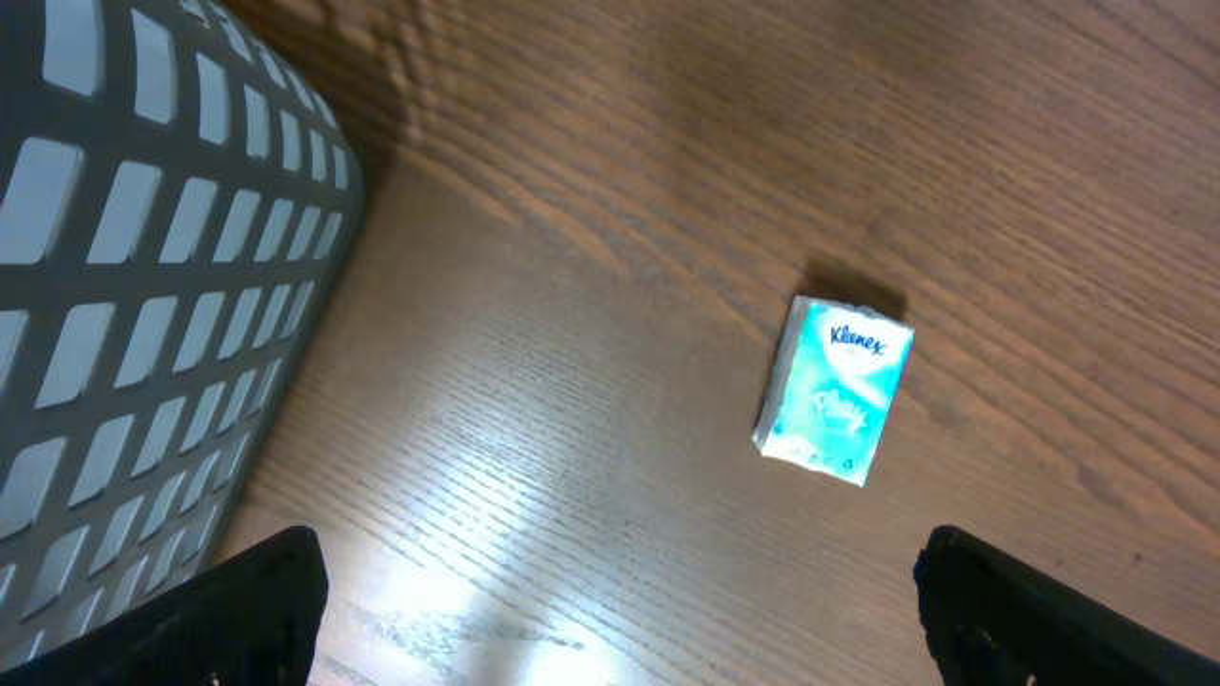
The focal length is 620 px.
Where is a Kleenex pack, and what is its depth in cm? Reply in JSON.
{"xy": [837, 389], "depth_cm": 27.4}
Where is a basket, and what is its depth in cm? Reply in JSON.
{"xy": [134, 286], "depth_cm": 15.2}
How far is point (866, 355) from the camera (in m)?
0.274
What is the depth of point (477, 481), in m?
0.318
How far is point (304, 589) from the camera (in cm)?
9.3
